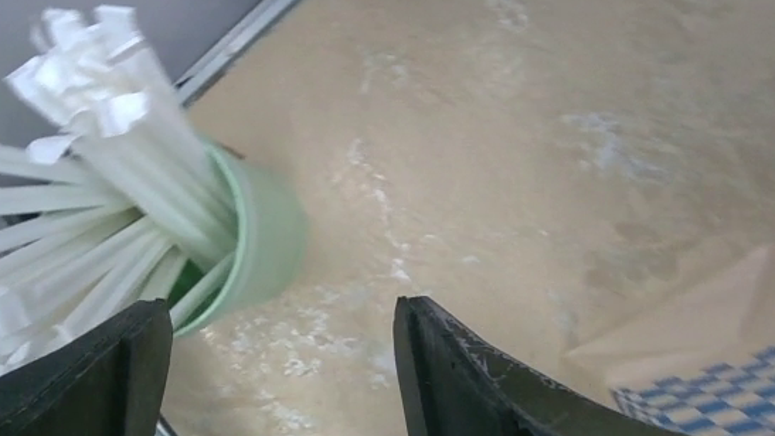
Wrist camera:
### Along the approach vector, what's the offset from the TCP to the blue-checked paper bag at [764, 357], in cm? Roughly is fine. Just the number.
5

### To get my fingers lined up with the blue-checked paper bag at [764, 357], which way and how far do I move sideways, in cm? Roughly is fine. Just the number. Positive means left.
-21

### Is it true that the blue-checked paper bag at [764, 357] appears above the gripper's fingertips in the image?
no

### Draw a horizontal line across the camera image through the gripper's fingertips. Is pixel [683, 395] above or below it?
below

